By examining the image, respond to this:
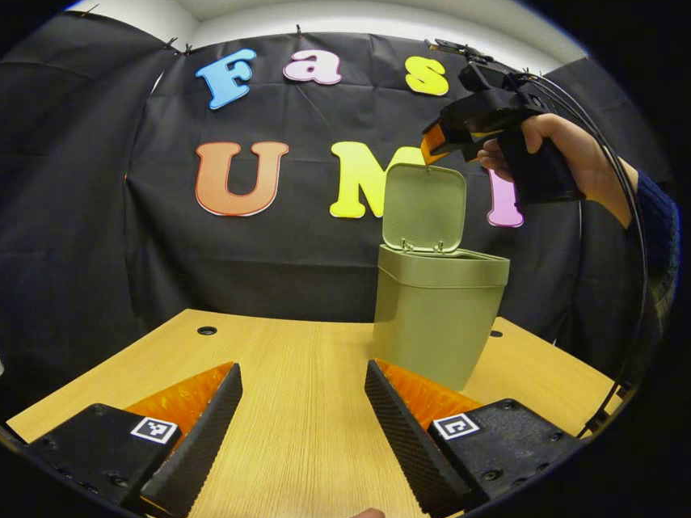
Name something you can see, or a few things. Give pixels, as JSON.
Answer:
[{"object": "square black-and-white marker", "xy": [153, 430]}, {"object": "dark blue knit sleeve", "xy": [656, 223]}]

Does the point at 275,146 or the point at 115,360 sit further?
the point at 275,146

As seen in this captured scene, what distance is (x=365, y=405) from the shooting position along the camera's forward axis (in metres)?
0.368

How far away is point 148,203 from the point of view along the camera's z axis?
0.664 metres

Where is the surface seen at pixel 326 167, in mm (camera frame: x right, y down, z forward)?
(-58, -355, 834)

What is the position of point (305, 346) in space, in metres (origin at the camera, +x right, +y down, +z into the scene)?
(-0.090, 0.234, 0.572)

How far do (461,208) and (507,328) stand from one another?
0.517 m

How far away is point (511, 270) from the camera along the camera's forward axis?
827mm

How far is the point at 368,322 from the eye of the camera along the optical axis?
0.859 m

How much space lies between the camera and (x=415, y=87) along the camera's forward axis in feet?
2.729

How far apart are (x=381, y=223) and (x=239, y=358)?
64.4cm

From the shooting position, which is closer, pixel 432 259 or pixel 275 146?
pixel 432 259

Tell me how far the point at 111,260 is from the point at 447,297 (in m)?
0.940

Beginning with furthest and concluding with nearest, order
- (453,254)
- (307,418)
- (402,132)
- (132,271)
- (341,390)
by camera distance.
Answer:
(402,132) → (132,271) → (453,254) → (341,390) → (307,418)

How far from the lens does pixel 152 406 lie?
68mm

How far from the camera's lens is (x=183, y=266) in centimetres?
73.2

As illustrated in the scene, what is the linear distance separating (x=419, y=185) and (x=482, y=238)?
0.467 metres

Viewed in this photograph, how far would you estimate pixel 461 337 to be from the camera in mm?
368
